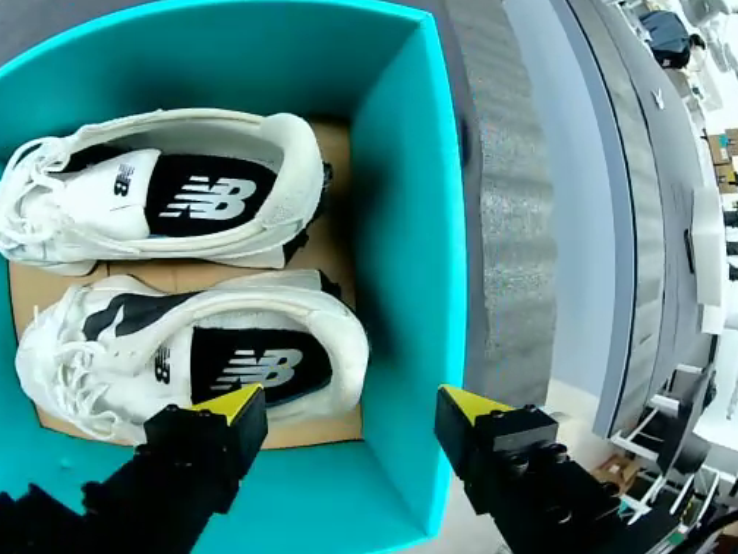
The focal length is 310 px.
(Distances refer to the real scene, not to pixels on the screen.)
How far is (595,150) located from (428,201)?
24.84 inches

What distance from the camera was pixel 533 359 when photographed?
0.34 metres

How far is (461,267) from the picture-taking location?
0.413ft

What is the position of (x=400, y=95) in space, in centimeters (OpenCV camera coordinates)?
(1.8, -9.8, 14.7)

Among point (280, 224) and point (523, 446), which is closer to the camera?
point (523, 446)

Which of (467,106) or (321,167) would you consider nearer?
(321,167)

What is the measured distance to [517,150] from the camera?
306 millimetres

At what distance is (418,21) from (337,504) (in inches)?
11.62

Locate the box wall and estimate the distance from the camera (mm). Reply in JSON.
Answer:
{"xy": [400, 132], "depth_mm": 154}

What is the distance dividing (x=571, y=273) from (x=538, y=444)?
2.268 ft

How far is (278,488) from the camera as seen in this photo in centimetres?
18.9

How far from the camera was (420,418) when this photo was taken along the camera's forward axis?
0.15 m

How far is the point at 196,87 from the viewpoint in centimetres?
15.0

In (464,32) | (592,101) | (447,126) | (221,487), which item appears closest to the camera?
(221,487)

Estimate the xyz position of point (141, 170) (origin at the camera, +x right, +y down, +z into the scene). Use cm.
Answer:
(-11.6, -5.4, 12.0)

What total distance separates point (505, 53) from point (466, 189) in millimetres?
230

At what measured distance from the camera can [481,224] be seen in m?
0.29

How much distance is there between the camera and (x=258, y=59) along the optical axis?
0.443 feet
